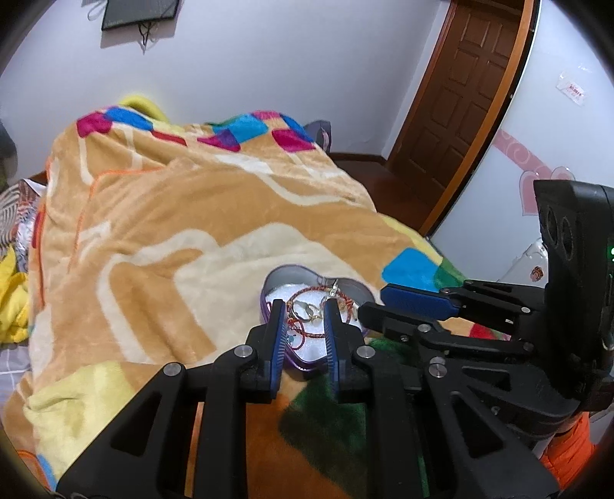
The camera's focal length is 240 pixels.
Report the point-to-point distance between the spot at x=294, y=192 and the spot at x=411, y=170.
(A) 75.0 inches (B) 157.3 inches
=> (A)
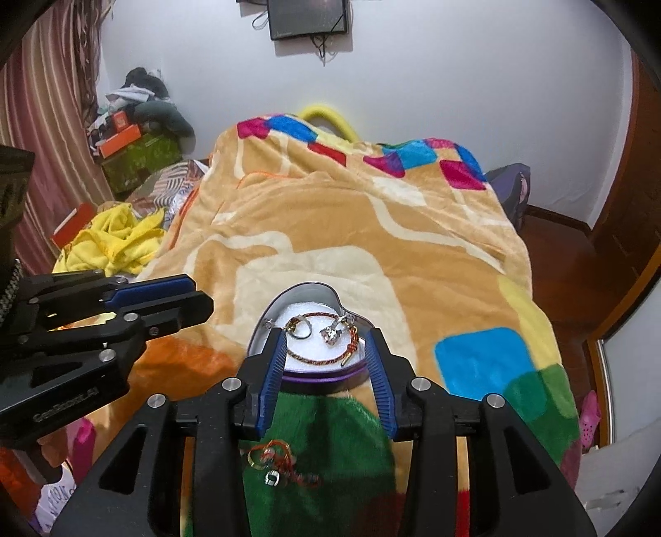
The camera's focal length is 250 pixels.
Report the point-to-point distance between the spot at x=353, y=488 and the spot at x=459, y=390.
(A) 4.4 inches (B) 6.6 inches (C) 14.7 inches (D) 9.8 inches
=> (A)
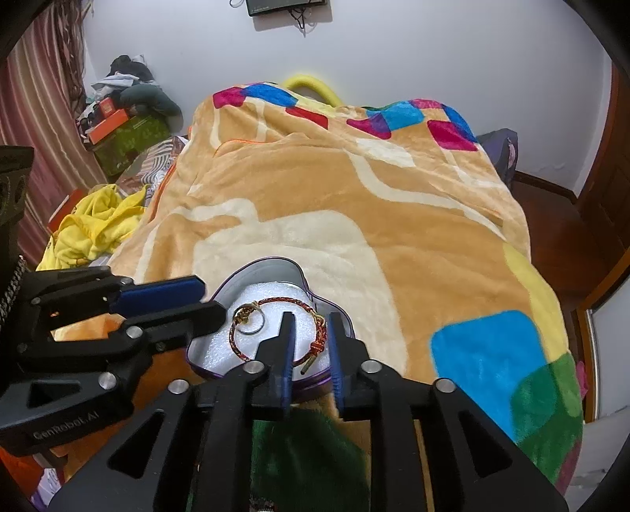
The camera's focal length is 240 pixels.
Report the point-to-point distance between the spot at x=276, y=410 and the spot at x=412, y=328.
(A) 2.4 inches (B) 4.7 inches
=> (B)
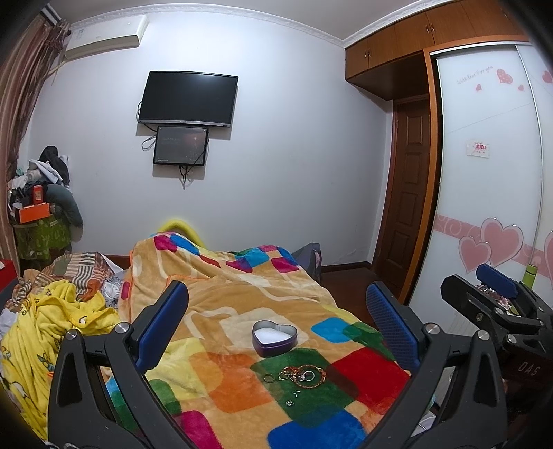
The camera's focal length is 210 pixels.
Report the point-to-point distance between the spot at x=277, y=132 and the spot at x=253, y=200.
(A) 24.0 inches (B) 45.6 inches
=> (A)
